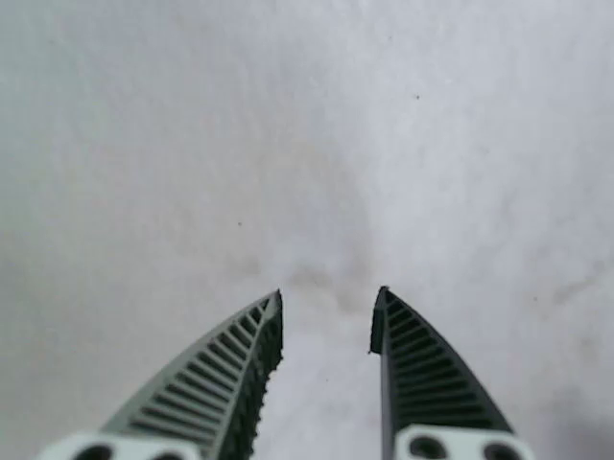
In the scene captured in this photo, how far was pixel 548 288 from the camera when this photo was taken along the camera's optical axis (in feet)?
0.45

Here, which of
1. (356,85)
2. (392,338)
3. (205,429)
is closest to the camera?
(205,429)

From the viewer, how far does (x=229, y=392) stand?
0.09 metres

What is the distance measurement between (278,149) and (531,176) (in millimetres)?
77

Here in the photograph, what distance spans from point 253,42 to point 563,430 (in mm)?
157

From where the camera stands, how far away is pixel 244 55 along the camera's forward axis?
0.12 m

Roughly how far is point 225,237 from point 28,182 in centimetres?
6.0

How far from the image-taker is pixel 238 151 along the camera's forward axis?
0.13 metres

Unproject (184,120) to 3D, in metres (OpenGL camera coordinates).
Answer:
(-0.036, 0.033, -0.127)

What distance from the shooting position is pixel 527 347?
0.456 feet

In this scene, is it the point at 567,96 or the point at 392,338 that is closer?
the point at 392,338

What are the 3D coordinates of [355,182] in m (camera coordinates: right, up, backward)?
(0.015, 0.015, -0.131)

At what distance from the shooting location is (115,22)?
4.86 inches

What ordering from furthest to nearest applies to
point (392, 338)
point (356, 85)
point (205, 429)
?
point (356, 85), point (392, 338), point (205, 429)

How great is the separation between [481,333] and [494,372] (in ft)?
0.04

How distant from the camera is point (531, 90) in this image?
129 millimetres

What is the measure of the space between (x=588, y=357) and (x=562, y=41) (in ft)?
0.32

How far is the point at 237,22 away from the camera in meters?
0.12

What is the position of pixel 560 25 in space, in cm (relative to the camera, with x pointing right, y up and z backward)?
(7.4, 6.0, -12.6)

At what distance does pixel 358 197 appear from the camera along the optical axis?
13.1 centimetres

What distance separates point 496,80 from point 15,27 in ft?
0.46

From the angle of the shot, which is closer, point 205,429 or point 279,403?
point 205,429
